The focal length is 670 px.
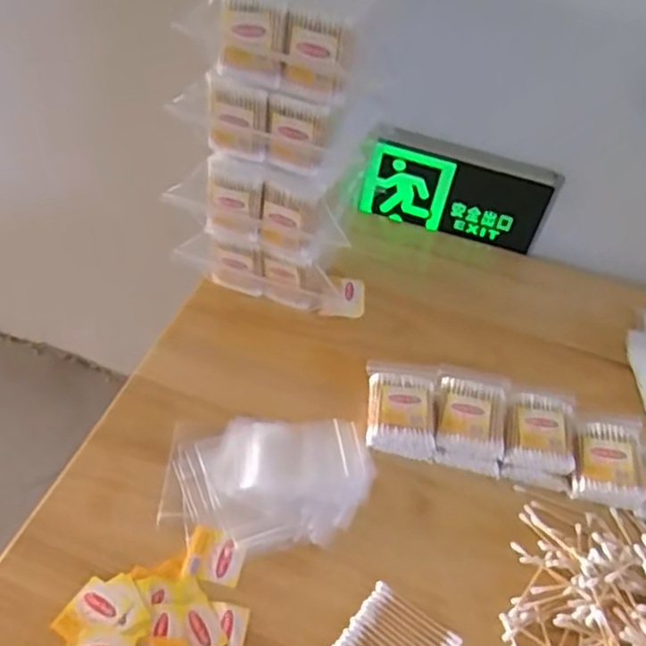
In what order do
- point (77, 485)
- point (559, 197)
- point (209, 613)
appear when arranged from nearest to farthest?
1. point (209, 613)
2. point (77, 485)
3. point (559, 197)

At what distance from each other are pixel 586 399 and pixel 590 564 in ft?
0.694

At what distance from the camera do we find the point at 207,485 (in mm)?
552

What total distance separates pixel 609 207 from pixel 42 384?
962 mm

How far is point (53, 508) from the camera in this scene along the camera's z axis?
0.534 metres

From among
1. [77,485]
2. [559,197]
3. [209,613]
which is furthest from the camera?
[559,197]

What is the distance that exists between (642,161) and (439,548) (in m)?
0.472

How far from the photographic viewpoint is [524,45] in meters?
0.633

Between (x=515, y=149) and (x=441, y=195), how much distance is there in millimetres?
103

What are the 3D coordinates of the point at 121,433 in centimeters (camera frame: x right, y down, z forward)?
(-17.6, 9.6, 58.7)

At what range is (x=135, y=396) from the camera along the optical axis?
0.613 meters

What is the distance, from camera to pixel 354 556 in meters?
0.522

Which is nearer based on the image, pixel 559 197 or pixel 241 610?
pixel 241 610

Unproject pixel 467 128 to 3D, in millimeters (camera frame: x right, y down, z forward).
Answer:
(152, -206, 709)

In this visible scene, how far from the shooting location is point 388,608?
1.627 feet

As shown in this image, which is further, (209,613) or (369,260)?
(369,260)

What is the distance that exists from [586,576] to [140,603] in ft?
1.068

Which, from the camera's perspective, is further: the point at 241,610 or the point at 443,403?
the point at 443,403

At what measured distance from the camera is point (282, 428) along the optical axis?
0.593m

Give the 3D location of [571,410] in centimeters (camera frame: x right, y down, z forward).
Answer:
(22.3, 7.9, 60.3)

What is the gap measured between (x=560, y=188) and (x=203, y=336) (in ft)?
1.376

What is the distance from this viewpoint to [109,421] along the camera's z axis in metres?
0.595

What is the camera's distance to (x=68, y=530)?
52.1 centimetres
